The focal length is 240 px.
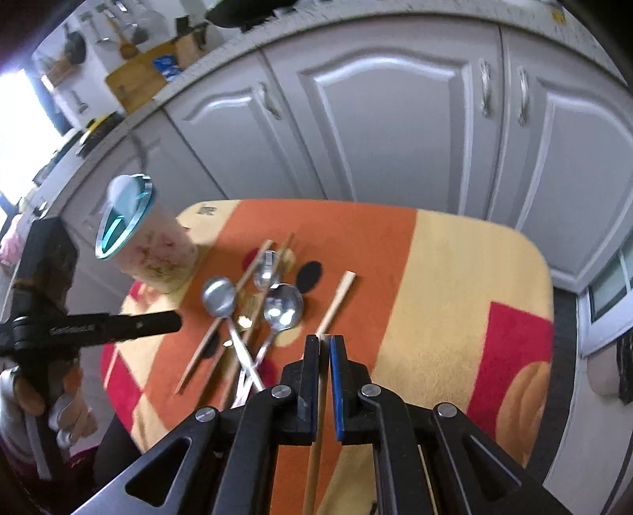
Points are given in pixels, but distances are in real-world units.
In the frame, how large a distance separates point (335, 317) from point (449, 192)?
455 millimetres

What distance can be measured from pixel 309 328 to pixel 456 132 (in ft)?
1.44

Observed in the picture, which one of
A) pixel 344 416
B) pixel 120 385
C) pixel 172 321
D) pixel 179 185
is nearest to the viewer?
pixel 344 416

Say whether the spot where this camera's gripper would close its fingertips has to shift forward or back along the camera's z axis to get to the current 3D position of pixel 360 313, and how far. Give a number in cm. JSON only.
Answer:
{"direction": "forward", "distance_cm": 7.9}

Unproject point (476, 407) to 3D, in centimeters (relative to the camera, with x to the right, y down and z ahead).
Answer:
(11.8, 9.4, 13.7)

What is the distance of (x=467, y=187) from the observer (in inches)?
17.36

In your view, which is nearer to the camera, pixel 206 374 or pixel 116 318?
pixel 116 318

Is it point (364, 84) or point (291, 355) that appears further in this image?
point (364, 84)

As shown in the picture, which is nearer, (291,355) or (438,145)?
(291,355)

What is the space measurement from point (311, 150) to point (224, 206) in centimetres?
30.1

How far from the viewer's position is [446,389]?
15.2 cm

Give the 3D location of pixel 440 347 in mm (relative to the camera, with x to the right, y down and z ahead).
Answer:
(96, 52, 171)

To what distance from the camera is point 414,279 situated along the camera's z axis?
0.681 ft

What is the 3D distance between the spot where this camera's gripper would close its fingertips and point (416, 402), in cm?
9.3

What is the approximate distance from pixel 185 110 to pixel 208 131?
11.2 cm

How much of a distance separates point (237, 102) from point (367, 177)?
386 mm

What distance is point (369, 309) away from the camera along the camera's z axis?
0.680 ft

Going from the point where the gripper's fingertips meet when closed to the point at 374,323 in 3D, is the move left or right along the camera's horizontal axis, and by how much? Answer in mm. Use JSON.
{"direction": "right", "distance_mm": 46}

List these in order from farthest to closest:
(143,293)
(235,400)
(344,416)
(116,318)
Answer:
(143,293), (235,400), (116,318), (344,416)

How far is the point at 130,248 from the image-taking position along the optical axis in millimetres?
220

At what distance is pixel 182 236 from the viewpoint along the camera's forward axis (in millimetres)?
291

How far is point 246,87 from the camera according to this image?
16.38 inches

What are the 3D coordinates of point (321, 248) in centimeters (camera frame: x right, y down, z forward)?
(0.2, -3.5, 25.8)

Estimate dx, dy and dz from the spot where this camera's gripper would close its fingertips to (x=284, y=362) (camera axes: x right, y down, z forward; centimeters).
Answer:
(-3.1, 3.5, 7.6)

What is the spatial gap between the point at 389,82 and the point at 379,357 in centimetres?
44.3

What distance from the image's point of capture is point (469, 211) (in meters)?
0.49

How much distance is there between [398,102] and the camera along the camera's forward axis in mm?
346
